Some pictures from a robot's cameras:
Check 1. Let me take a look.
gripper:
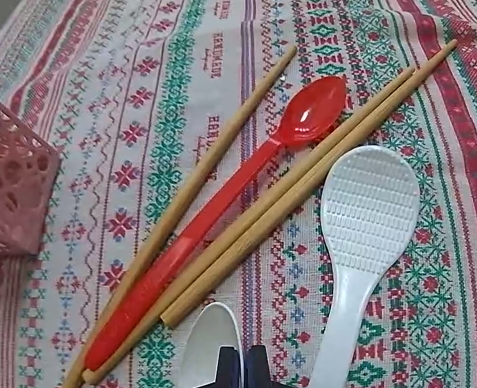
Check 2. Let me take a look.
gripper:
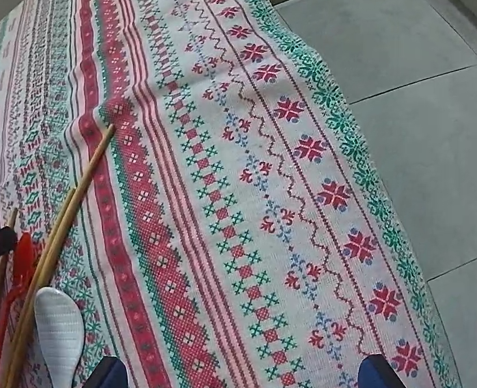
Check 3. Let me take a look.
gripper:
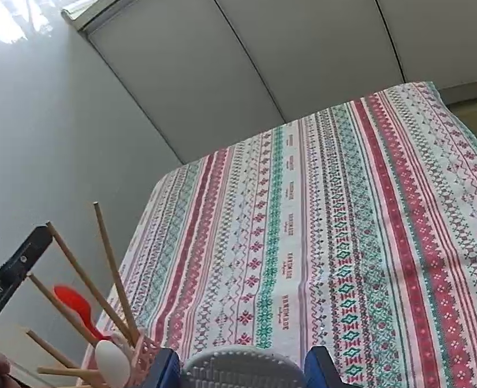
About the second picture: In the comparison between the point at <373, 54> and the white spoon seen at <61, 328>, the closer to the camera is the white spoon seen at <61, 328>.
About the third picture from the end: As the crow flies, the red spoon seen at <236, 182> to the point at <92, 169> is 9.5 centimetres.
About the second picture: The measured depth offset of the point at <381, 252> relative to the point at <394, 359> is 2.4 centimetres.
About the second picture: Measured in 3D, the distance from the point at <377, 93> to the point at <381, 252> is 46.2 centimetres.
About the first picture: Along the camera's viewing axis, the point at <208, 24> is 24.5 centimetres out.
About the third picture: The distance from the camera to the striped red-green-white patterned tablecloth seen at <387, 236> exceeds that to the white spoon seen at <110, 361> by 12.7 centimetres.
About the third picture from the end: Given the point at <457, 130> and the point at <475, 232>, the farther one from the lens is the point at <457, 130>.
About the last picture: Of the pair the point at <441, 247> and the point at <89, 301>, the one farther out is the point at <89, 301>.
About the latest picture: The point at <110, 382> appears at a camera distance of 24.8 centimetres.
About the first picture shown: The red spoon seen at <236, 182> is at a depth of 16.4 centimetres.
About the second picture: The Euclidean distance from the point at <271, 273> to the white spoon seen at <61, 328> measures 14.0 centimetres.
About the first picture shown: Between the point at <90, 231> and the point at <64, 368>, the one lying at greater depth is the point at <90, 231>.
